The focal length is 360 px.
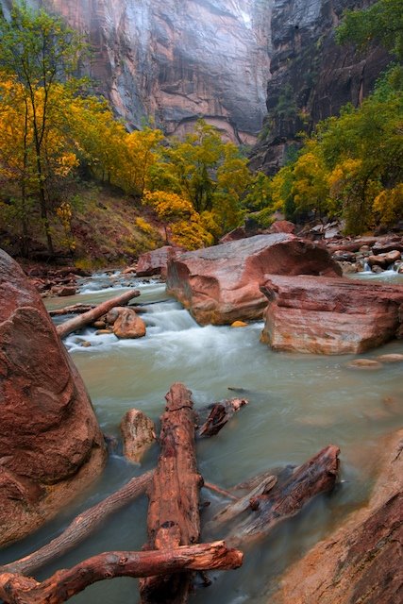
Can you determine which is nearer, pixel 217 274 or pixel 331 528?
pixel 331 528

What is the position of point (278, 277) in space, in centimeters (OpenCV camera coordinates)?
(135, -42, 633)

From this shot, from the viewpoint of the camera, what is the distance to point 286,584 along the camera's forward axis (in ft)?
5.36

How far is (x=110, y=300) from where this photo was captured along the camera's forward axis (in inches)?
320

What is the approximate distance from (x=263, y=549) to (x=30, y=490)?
4.98 ft

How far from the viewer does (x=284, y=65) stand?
6606 cm

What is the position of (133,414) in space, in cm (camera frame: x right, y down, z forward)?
(-62, 103, 333)

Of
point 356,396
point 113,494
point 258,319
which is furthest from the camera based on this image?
point 258,319

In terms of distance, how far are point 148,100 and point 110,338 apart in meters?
80.1

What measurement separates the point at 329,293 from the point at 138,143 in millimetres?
25752

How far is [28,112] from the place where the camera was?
619 inches

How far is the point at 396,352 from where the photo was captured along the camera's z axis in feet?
15.7

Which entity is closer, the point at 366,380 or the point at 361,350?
the point at 366,380

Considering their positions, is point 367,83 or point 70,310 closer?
point 70,310

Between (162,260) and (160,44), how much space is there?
81.7m

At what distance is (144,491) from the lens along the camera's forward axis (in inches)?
97.2

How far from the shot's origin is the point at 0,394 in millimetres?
2408

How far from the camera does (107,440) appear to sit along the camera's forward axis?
3.25 meters

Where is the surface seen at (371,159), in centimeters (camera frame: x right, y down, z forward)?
(686, -574, 1470)

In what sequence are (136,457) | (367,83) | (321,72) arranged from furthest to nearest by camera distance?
1. (321,72)
2. (367,83)
3. (136,457)

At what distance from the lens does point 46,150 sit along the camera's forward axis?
16594mm

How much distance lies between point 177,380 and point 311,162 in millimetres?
33134

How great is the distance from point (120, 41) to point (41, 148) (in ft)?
212
